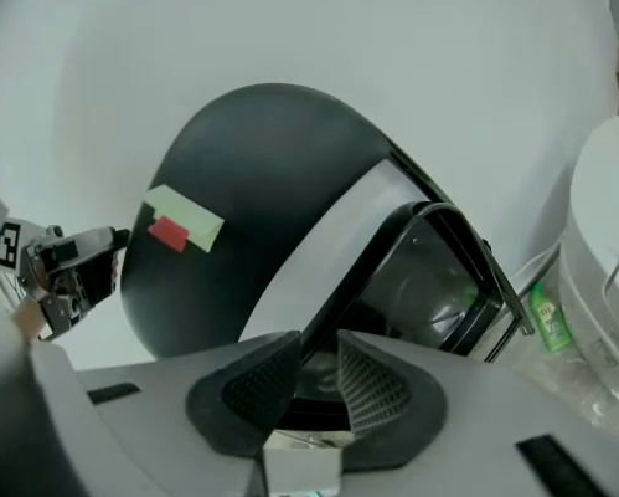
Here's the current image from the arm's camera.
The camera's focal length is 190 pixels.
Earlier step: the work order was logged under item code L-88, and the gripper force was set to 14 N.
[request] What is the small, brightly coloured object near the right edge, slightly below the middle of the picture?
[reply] It appears to be a green plastic bottle with a label.
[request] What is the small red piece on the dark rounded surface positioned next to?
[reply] The red piece is next to a pale green piece on the dark surface.
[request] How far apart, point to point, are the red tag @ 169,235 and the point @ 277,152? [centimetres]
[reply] around 14.9cm
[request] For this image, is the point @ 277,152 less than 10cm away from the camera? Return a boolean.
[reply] false
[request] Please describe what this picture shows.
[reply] The picture shows a gripper's two dark textured fingers in front of a large black rounded object with a white band and small coloured pieces on it, with another robotic device at the left and a white rounded object at the right.
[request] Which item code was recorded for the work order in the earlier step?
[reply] The recorded item code was L-88.
